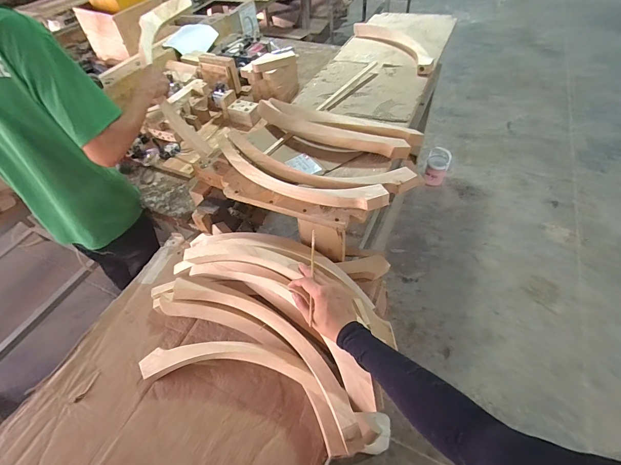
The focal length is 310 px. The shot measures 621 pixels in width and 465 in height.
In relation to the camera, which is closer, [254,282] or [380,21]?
[254,282]

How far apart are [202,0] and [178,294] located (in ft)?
7.631

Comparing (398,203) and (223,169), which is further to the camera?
(398,203)

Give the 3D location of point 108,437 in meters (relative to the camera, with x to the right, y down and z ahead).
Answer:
(-0.404, 0.410, 0.620)

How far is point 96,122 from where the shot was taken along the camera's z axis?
0.700 m

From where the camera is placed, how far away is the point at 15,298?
1.857m

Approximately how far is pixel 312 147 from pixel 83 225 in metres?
0.687

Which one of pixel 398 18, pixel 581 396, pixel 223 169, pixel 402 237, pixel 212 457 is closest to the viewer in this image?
pixel 212 457

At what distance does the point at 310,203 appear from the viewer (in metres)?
0.733

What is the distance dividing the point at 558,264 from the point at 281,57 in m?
1.724

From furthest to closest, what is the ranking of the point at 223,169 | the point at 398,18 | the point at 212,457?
1. the point at 398,18
2. the point at 223,169
3. the point at 212,457

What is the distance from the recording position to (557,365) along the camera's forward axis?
131.9 cm

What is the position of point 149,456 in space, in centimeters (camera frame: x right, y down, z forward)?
(-30.6, 42.7, 59.1)

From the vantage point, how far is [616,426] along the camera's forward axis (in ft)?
3.844

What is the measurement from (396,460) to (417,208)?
1313 millimetres

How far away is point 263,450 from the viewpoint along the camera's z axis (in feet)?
1.927

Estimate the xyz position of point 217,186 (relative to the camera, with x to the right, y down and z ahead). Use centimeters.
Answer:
(-26.9, -13.4, 89.7)

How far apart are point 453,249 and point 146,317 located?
5.167 feet

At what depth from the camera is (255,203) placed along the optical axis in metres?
0.776

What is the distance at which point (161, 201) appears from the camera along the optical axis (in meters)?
1.036

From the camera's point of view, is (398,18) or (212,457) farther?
(398,18)

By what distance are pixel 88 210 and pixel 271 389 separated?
27.89 inches

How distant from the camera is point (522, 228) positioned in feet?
5.963
